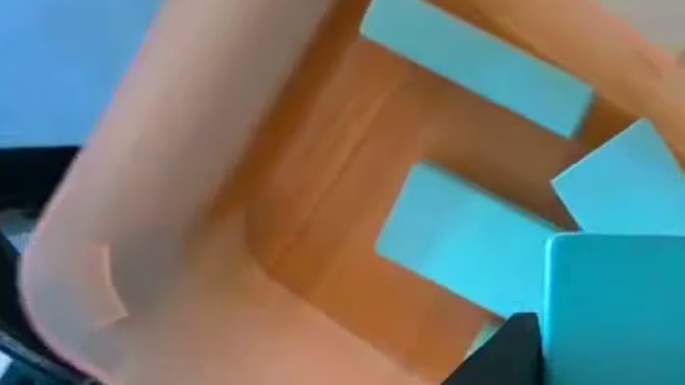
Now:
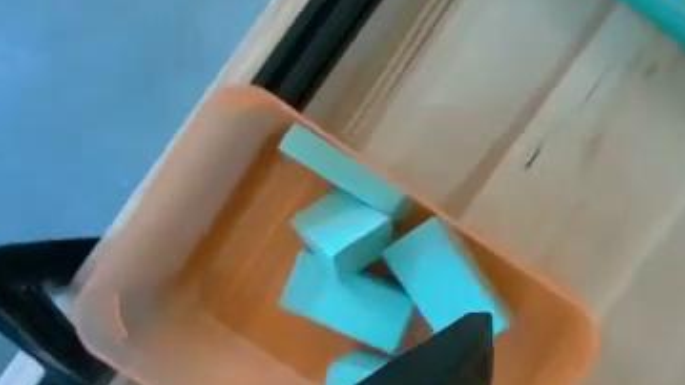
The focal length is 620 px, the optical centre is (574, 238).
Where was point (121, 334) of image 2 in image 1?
[114, 313]
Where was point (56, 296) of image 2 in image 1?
[20, 239]
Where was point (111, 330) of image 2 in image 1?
[95, 310]
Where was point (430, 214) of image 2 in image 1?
[629, 118]
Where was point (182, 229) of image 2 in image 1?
[212, 131]
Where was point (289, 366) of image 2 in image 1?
[384, 353]
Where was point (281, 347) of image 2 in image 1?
[372, 324]
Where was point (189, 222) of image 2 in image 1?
[224, 118]
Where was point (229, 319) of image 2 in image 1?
[292, 278]
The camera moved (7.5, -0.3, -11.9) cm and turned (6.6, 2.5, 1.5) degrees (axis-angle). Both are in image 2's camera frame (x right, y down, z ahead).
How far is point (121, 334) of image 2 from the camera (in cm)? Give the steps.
In image 1: (114, 313)
Lens distortion: too large to triangulate
Depth ~ 25.9 cm
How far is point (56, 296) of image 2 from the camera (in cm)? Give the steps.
In image 1: (20, 239)
Lens distortion: too large to triangulate
Depth ~ 29.4 cm
